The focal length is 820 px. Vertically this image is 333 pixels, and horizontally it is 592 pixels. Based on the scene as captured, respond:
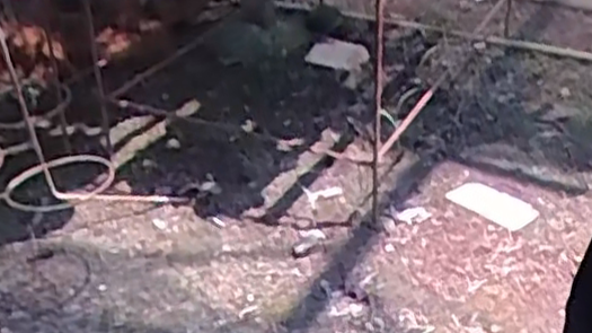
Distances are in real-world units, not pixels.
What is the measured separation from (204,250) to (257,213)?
0.119 m

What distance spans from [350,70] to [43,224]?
91.2 centimetres

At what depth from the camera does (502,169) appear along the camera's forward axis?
1.502 metres

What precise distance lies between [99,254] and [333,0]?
1.430 meters

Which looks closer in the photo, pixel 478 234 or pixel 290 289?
pixel 290 289

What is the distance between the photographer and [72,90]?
4.789 feet

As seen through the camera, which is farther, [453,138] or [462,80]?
[462,80]

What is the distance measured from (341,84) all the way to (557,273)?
842mm

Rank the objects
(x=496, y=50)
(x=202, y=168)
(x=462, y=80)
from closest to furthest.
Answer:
(x=202, y=168), (x=462, y=80), (x=496, y=50)

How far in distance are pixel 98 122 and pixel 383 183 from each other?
55.8cm

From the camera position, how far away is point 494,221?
1.355 metres

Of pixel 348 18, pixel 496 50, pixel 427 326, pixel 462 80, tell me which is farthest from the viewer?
pixel 348 18

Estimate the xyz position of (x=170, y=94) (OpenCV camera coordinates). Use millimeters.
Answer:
(-274, -158, 1817)

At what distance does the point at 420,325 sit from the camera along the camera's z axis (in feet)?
3.595

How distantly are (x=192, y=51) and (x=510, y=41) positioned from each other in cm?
83.4

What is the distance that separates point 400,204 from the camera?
138.1 cm

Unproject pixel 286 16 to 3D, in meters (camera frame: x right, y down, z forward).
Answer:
(-0.026, -0.437, 2.389)

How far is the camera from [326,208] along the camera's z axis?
1.367 metres

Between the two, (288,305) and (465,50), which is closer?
(288,305)

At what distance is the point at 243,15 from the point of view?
2.370 m

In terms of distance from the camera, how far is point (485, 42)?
80.10 inches

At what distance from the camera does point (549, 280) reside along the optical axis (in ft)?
3.878

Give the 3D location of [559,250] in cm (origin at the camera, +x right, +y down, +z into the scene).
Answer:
(41.4, 13.1, 125.9)
